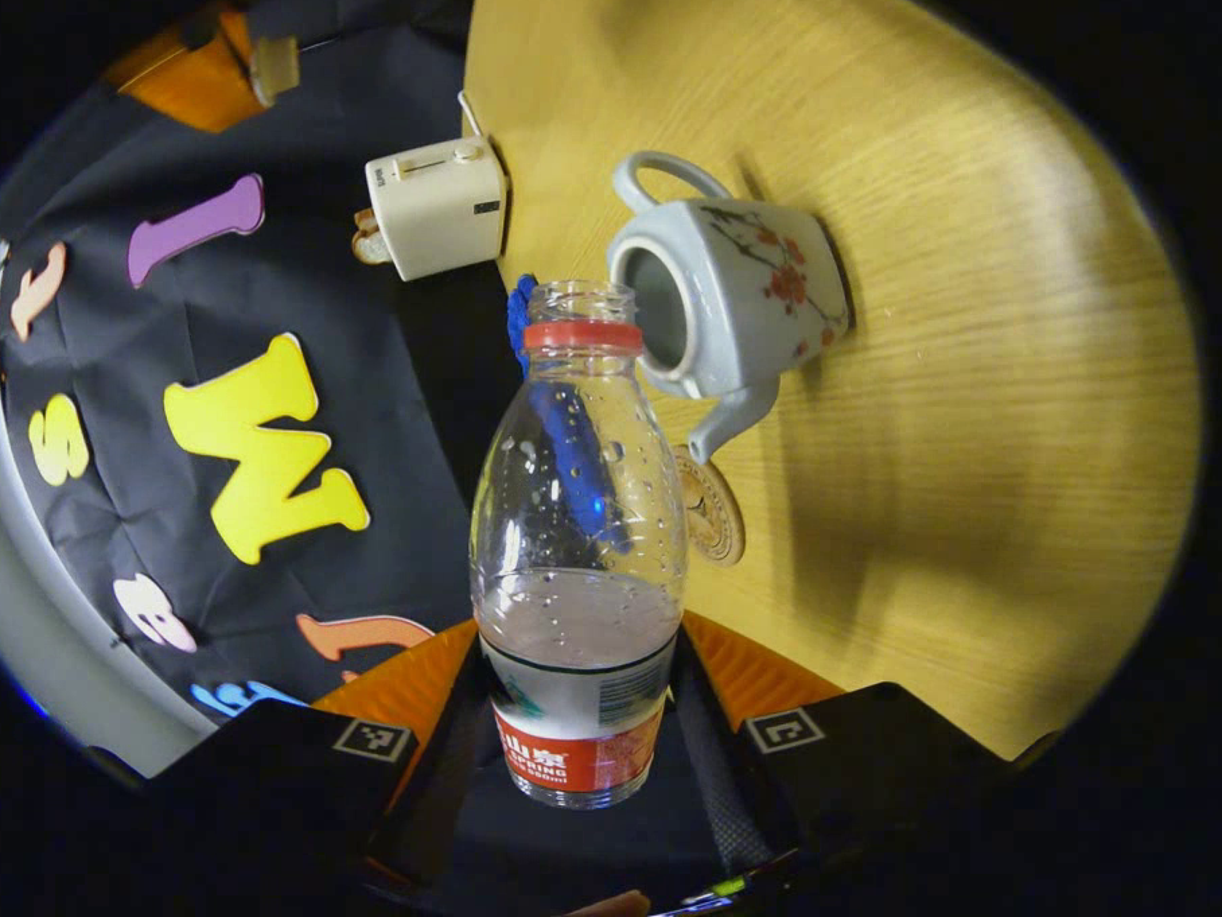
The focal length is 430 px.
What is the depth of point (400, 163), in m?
0.326
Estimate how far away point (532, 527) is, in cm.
9.6
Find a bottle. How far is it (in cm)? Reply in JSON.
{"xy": [579, 511], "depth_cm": 9.4}
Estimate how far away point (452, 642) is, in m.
0.116
